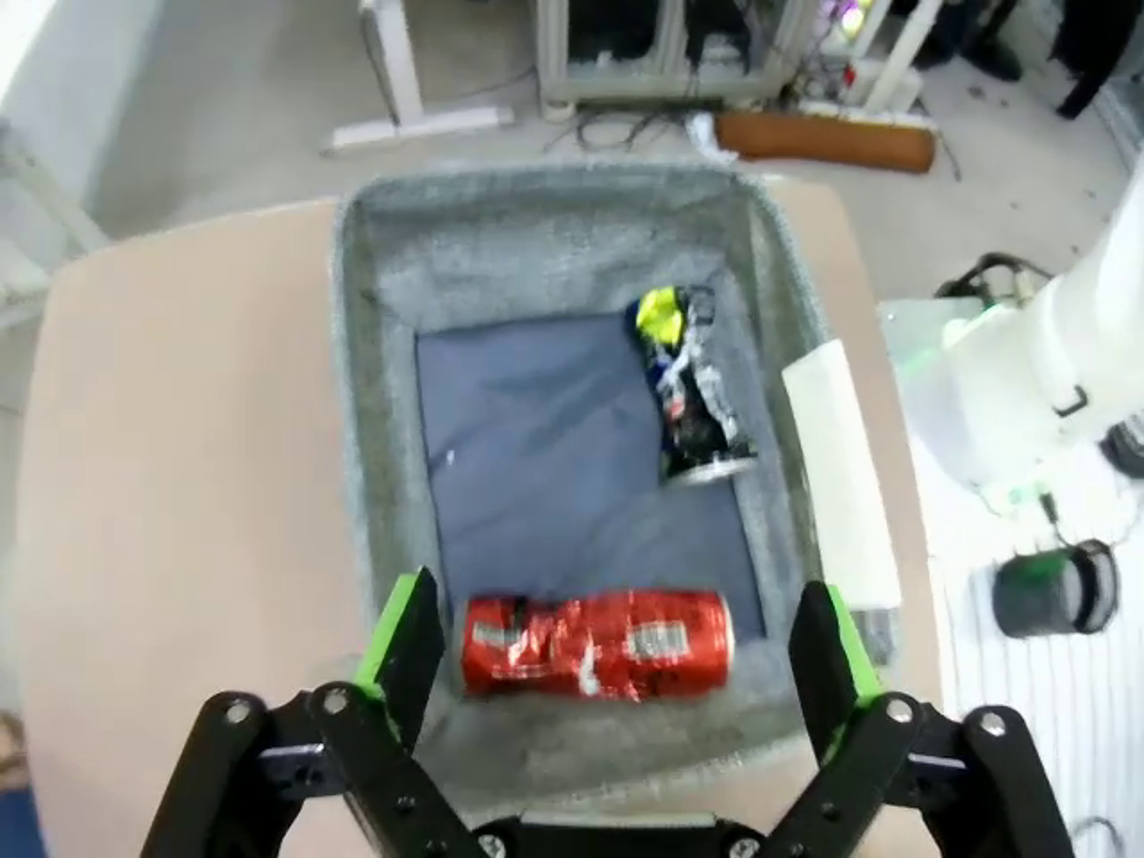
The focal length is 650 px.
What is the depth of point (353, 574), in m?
0.333
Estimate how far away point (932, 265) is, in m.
1.382
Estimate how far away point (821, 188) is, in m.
0.423
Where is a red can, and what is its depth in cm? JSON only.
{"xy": [637, 644], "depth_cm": 28.0}
